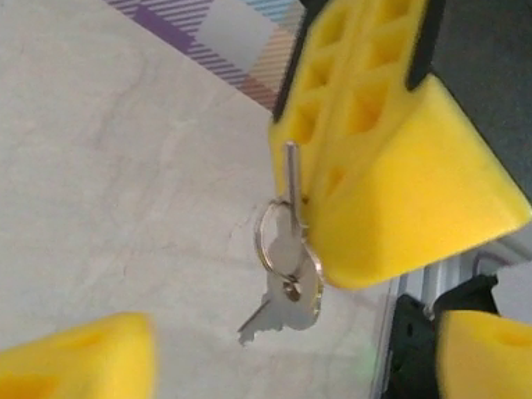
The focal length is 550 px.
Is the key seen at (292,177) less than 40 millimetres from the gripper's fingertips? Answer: yes
